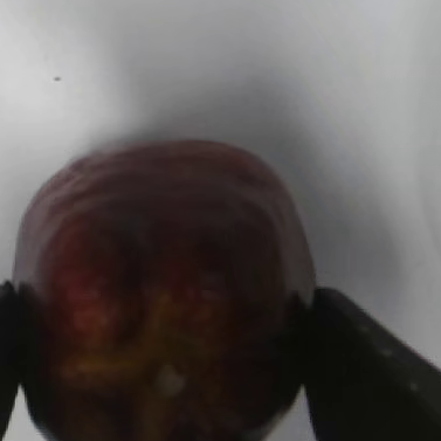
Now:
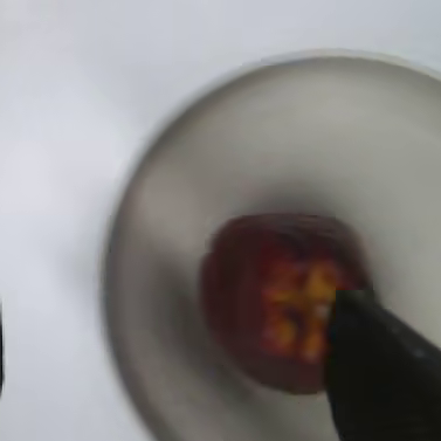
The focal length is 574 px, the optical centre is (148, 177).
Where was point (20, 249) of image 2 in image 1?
out of view
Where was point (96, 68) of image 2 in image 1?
out of view
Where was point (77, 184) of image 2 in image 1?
out of view
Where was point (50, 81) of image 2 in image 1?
out of view
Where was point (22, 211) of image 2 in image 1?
out of view
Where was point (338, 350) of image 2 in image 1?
on the gripper
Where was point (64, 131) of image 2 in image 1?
out of view
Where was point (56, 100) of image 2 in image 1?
out of view
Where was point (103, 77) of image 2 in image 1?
out of view
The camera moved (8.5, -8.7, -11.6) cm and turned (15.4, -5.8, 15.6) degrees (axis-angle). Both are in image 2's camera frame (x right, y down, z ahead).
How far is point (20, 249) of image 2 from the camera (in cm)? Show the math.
Same point in image 1: out of view, so can't triangulate
Estimated depth ≈ 29.7 cm
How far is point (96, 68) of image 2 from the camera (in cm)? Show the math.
Same point in image 1: out of view, so can't triangulate
Estimated depth ≈ 30.9 cm
